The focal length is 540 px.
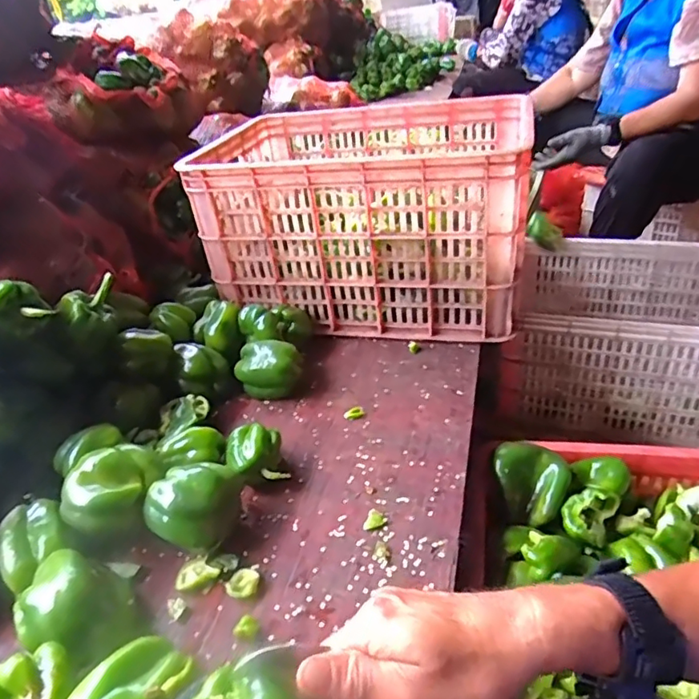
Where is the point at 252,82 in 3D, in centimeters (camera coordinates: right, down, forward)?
(-27.7, -75.8, 154.2)

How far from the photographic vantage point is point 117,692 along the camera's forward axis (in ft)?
1.292

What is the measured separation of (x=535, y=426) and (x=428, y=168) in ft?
2.124

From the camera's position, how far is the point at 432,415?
0.700 meters

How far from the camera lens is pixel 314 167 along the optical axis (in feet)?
2.408

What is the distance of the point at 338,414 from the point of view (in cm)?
71.8

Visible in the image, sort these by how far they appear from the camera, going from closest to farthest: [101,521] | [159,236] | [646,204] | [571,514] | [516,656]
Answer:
[516,656], [101,521], [571,514], [159,236], [646,204]

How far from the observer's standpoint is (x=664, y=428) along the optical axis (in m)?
1.022

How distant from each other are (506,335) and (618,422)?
409 millimetres

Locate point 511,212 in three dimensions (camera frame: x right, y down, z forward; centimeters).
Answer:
(20.8, -17.6, 69.5)

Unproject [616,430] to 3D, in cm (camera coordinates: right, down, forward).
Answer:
(51.9, 15.8, 105.6)

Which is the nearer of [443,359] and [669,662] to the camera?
[669,662]

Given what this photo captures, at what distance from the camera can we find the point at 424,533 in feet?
1.842

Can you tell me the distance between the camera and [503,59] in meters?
2.467

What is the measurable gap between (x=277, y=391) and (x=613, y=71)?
52.54 inches

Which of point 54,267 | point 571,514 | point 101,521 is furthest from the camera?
point 54,267

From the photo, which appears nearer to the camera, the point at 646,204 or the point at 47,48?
the point at 47,48

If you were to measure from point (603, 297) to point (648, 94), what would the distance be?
1.771 feet

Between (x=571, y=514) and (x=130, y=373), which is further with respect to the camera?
(x=130, y=373)

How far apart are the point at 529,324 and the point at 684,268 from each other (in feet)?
1.356

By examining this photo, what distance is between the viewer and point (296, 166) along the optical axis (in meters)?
0.739

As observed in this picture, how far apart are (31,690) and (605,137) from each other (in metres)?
1.426

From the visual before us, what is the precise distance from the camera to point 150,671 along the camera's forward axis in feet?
1.369
